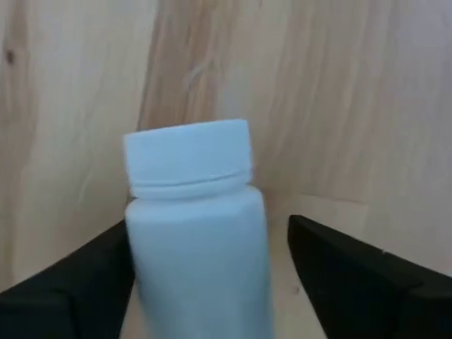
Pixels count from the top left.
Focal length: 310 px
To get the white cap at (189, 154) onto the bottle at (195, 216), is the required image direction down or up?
down
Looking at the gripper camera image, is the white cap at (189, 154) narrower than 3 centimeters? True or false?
true
